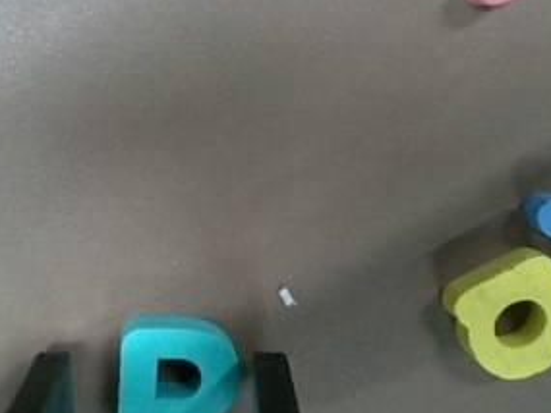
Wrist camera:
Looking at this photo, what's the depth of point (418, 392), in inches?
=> 7.0 inches
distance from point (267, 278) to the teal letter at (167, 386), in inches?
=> 1.2 inches
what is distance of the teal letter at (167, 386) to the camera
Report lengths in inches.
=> 6.4 inches
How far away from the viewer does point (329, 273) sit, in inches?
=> 6.6 inches
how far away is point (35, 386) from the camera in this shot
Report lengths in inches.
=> 5.7 inches
